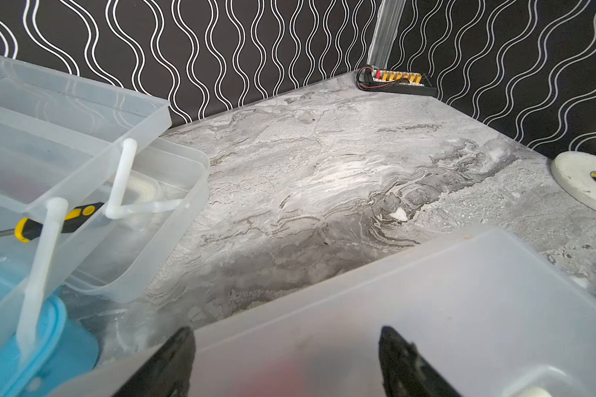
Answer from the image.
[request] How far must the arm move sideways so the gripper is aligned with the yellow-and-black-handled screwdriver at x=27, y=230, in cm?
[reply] 18.6 cm to the left
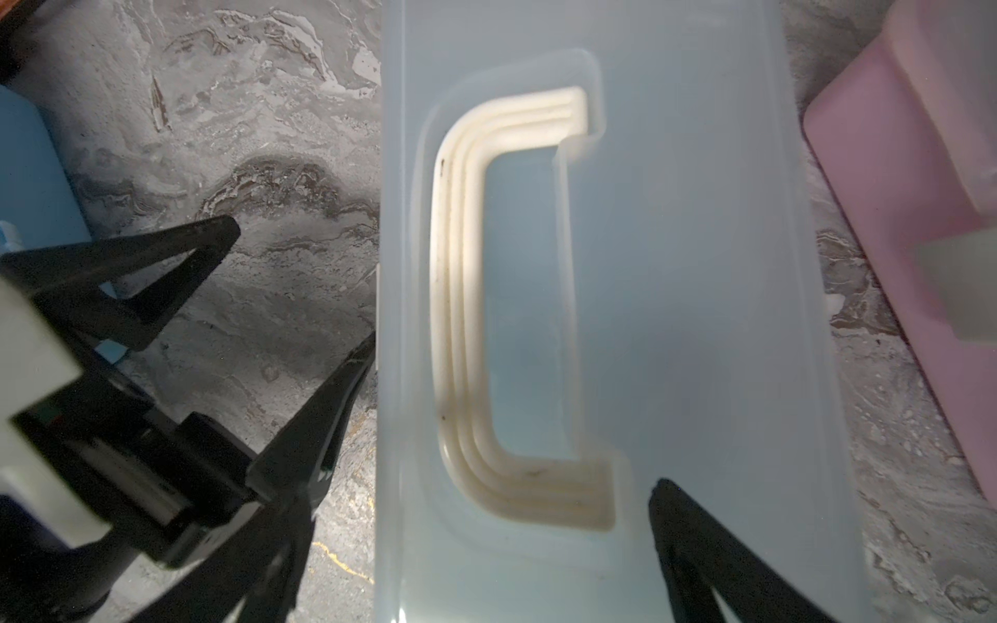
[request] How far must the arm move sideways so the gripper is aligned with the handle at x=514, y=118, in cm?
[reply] 0.9 cm to the right
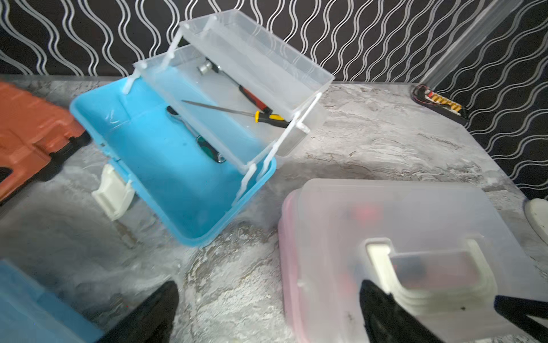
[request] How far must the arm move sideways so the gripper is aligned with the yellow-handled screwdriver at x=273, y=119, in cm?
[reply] 0.4 cm to the right
